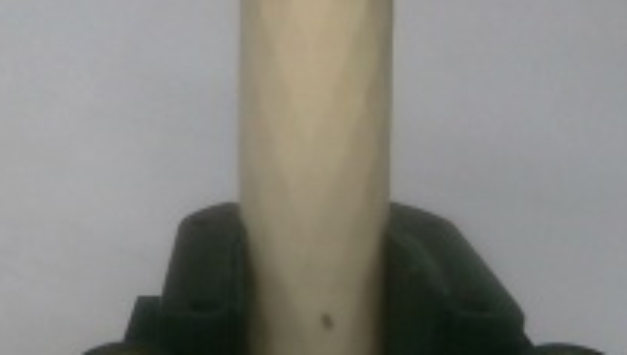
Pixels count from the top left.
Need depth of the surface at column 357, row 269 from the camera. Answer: 93mm.
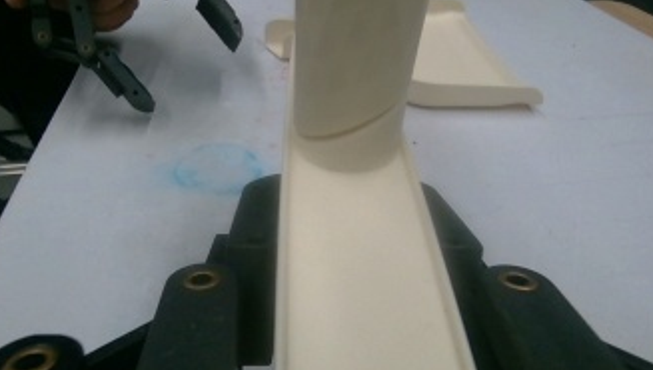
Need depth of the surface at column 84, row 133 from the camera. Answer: 254mm.
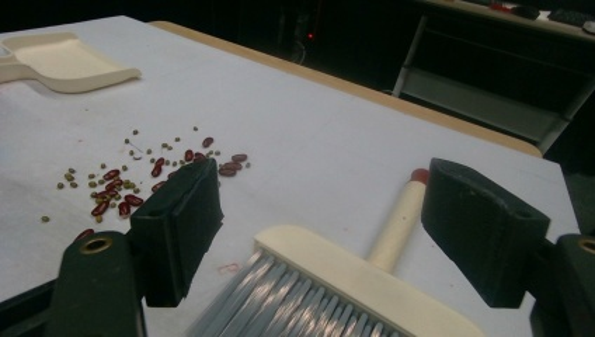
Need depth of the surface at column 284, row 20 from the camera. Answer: 1689mm.
